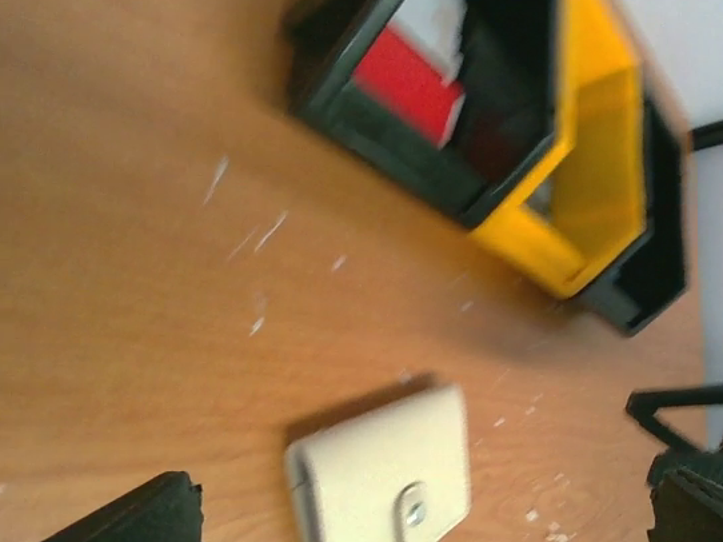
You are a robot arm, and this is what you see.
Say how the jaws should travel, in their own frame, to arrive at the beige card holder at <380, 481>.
Shift 1.8 centimetres left, 9.0 centimetres down and 10.4 centimetres forward.
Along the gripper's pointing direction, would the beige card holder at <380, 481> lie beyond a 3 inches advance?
yes
